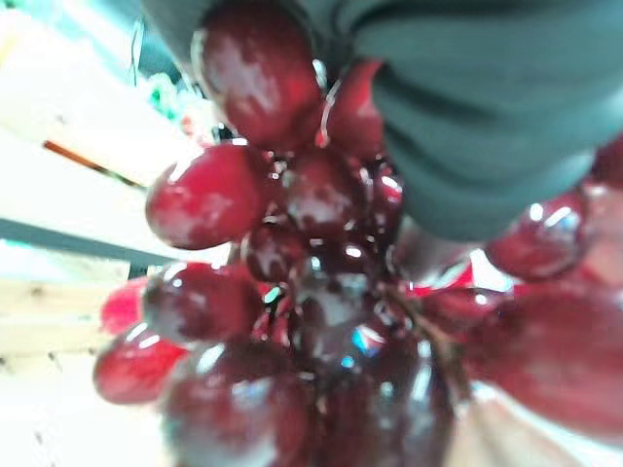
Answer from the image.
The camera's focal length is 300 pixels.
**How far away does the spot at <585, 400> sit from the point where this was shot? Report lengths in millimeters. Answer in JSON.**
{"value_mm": 65}

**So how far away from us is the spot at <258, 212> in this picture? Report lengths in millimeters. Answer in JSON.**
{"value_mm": 86}

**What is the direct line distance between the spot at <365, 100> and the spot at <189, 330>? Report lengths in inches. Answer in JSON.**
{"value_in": 3.0}

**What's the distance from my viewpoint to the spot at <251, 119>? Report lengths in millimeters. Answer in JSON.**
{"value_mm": 73}

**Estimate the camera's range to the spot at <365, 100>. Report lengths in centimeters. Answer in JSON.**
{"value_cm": 7.3}

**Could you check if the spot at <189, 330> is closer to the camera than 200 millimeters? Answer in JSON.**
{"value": true}

